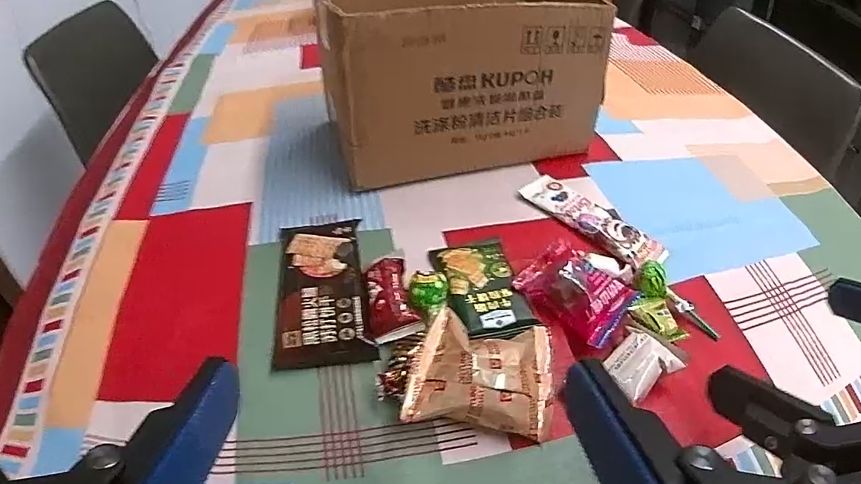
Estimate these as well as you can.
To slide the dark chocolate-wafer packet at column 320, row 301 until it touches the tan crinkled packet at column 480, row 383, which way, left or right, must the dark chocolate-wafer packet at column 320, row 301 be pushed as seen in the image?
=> Right
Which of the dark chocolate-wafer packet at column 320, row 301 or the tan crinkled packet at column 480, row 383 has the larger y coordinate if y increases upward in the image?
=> The dark chocolate-wafer packet
